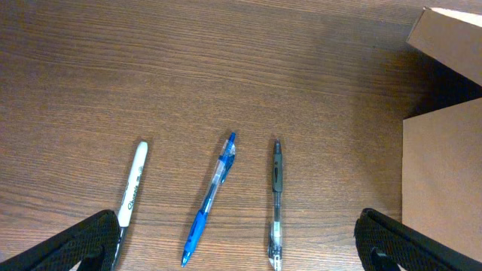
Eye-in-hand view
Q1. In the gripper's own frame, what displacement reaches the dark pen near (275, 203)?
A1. Right by 3.6 centimeters, then down by 10.8 centimeters, then forward by 13.3 centimeters.

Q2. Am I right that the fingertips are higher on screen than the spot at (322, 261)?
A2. Yes.

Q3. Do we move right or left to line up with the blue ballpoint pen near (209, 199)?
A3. Left.

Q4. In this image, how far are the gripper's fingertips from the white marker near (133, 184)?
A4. 18.7 centimeters.

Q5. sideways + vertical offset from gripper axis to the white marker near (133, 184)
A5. Left by 10.9 centimeters, then down by 8.1 centimeters.

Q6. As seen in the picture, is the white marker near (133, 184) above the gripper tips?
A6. Yes.

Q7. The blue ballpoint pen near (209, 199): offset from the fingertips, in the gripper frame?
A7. Left by 3.3 centimeters, then down by 9.9 centimeters, then forward by 12.8 centimeters.

